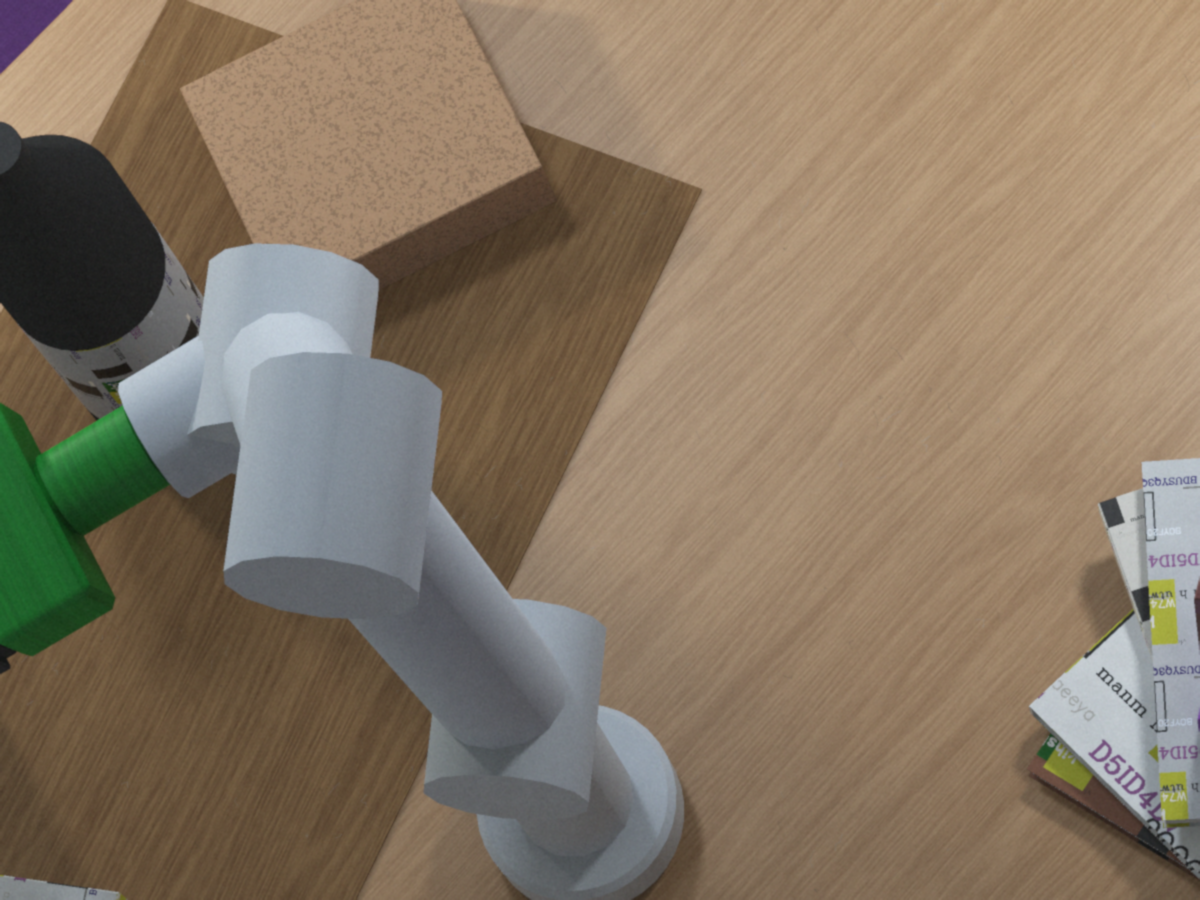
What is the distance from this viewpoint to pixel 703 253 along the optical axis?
2200mm

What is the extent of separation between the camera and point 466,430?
2.185m

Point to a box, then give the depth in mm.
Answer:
[371, 137], 2205 mm

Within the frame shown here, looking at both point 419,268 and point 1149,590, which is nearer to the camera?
point 1149,590

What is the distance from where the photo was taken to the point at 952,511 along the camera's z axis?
212.2cm

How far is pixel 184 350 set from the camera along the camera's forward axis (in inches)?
72.06

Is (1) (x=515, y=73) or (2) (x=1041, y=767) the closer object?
(2) (x=1041, y=767)

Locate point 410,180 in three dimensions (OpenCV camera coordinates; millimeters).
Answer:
(-104, -148, 2191)

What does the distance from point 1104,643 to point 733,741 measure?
0.665 ft

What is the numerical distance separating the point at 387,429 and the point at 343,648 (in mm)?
567

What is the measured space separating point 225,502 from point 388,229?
17.6 centimetres

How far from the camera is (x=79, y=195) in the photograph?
1982 mm

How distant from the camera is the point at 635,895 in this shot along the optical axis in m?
2.072

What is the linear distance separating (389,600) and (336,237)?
0.598 metres

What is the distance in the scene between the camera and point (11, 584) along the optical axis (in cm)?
182.2

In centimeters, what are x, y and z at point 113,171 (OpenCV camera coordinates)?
(-24.6, -14.1, 201.2)

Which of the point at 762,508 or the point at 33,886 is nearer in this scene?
the point at 33,886

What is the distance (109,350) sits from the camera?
2.074 metres
